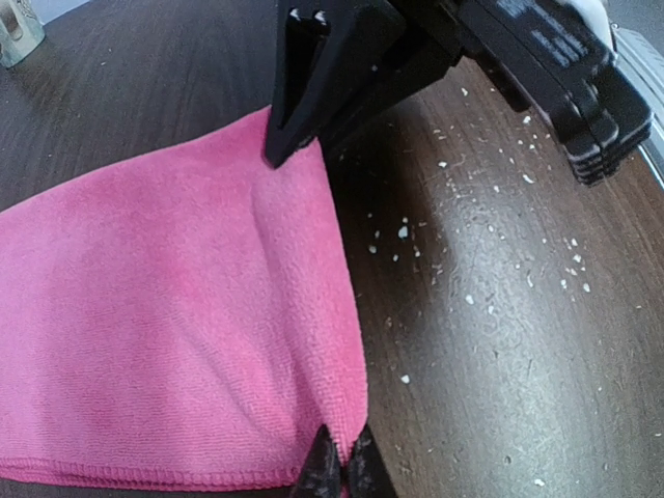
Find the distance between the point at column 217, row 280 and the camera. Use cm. 13.0 centimeters
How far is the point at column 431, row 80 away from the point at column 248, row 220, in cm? 9.3 centimeters
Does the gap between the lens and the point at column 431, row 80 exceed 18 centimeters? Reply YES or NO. NO
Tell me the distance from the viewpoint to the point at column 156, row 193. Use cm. 15.0 centimeters
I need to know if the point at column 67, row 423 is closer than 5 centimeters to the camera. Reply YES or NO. NO
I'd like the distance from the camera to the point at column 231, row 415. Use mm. 109 millimeters
